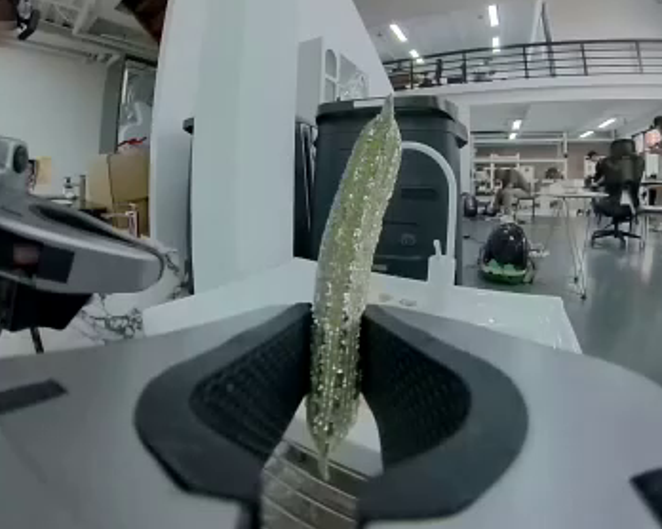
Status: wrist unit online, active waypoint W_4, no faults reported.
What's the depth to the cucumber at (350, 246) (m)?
Approximately 0.10 m.
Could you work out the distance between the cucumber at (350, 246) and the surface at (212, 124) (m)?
Approximately 0.80 m.
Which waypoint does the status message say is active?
W_4
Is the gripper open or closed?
The gripper is partly closed, with its fingers around an object.
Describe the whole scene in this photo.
A gripper with black, textured fingers is in the foreground, with a long, bumpy, pale green object upright between them. Behind it are a white surface, a white pillar and a large dark bin-like container. Further back is an open indoor workspace with desks, an office chair and a railed upper level.
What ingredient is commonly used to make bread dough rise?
Yeast
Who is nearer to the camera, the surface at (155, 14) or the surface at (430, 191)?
The surface at (430, 191).
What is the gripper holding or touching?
It is holding a long, bumpy, pale green object that looks like a bitter melon.
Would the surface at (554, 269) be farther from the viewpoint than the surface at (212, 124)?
Yes.
